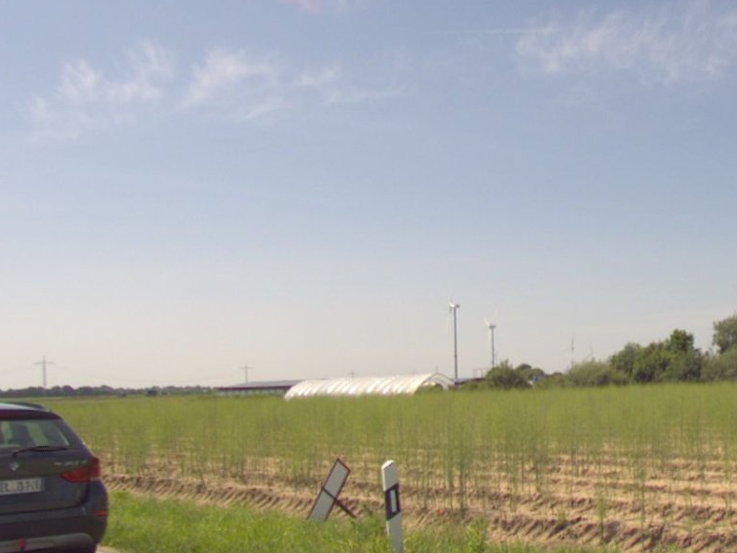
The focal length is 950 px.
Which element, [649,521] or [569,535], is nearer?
[649,521]

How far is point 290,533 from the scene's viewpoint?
10.5m

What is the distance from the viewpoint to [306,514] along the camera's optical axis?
1318cm

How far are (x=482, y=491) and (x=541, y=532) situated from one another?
13.3ft

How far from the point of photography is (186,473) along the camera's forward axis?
718 cm

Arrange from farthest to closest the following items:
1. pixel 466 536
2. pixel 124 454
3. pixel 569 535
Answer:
1. pixel 569 535
2. pixel 466 536
3. pixel 124 454

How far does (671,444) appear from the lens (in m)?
16.9

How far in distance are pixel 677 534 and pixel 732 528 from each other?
60 cm

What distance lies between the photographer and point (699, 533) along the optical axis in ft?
31.5

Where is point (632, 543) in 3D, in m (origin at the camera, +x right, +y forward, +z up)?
(2.94, 10.15, -2.91)

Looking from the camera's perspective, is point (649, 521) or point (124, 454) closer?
point (124, 454)

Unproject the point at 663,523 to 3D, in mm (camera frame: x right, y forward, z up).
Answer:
(3935, 12117, -3218)

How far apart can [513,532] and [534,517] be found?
33 centimetres

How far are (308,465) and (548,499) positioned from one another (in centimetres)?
405

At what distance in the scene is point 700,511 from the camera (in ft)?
38.6

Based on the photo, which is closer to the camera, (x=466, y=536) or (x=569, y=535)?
(x=466, y=536)

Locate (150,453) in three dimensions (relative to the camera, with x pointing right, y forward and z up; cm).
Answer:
(-151, 703, -123)

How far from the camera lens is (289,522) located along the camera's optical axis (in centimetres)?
984

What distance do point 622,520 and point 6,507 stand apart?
8.60 metres

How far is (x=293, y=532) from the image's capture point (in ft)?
35.2

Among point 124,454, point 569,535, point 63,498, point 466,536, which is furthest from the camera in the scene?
point 569,535

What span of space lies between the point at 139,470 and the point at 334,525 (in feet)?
17.6

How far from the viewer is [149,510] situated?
6959 mm
